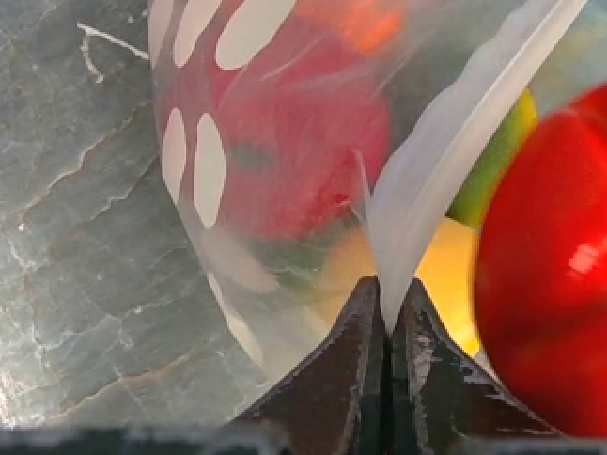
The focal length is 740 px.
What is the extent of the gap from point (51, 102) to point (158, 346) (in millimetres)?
114

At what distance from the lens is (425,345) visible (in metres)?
0.105

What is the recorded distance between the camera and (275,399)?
9.0 cm

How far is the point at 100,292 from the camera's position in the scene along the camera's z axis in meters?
0.328

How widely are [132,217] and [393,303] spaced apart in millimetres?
222

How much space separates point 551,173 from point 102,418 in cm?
28.0

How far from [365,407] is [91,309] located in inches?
10.28

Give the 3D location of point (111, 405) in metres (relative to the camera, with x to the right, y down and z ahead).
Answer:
(-0.082, 0.076, 0.333)

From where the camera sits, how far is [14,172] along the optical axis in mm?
315

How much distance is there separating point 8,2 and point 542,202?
27.6cm

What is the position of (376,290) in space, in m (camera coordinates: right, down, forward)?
(0.014, 0.011, 0.135)

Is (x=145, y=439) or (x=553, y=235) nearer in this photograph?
(x=145, y=439)

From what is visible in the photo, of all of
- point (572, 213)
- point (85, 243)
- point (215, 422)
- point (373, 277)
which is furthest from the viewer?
point (215, 422)

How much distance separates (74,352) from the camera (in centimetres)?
32.7

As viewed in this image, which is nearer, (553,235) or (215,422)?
(553,235)

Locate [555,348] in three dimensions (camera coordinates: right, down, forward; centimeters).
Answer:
(3.2, 1.5, 9.0)

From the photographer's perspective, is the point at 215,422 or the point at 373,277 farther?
the point at 215,422

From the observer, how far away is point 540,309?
9.3 cm

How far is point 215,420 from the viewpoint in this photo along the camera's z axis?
347 millimetres

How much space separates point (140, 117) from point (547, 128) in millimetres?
251

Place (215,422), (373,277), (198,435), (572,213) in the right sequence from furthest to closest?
1. (215,422)
2. (373,277)
3. (572,213)
4. (198,435)

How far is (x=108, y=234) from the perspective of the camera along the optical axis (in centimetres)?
32.7

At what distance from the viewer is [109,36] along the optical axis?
32.0 centimetres
